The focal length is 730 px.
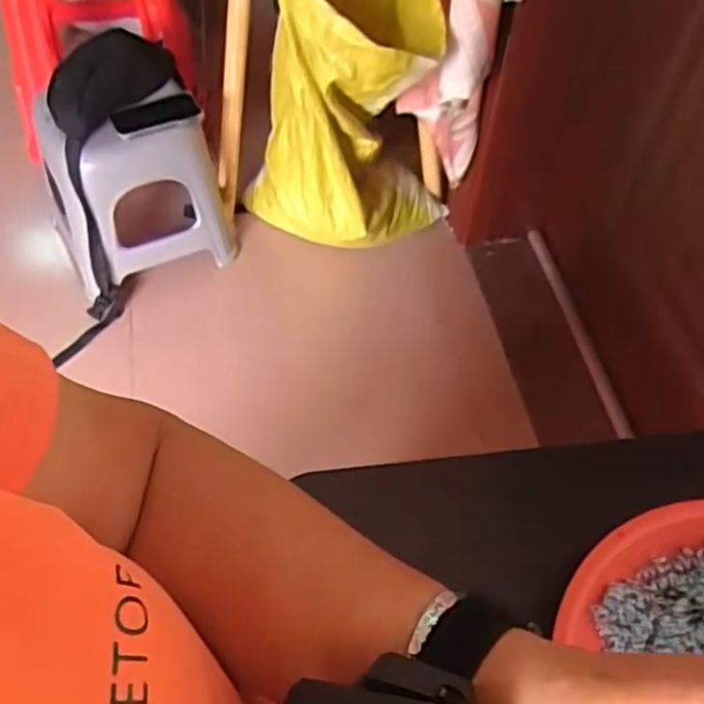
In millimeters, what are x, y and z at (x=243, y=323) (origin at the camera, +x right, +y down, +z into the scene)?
(-242, -58, 1625)

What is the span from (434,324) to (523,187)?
1.158 feet

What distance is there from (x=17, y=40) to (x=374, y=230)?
0.770 metres

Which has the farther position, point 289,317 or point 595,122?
point 289,317

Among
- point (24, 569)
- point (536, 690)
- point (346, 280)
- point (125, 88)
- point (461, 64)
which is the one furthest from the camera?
point (346, 280)

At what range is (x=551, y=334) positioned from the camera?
154.5cm

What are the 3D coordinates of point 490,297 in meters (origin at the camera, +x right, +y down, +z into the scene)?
(0.296, -0.111, 1.581)

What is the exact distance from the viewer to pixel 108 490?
28.7 centimetres

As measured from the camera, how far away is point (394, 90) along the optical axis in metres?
1.165

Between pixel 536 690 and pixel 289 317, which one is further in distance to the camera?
pixel 289 317

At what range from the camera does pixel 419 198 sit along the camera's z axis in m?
1.583

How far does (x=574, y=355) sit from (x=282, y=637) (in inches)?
52.95

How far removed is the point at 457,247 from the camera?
158.3 centimetres

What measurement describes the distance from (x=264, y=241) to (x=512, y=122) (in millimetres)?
553

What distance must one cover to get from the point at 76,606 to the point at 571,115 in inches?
56.10

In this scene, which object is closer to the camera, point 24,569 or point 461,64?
point 24,569

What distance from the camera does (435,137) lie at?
4.905ft

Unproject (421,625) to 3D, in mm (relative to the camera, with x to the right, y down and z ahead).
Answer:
(25, 99, 253)

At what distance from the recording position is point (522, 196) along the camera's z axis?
1.627 meters

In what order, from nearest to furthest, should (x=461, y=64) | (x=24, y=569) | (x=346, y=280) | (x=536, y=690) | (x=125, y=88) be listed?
(x=24, y=569) < (x=536, y=690) < (x=461, y=64) < (x=125, y=88) < (x=346, y=280)

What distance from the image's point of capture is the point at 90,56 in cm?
135.8

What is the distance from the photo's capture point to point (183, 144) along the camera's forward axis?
1.324 metres

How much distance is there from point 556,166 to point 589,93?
191 millimetres
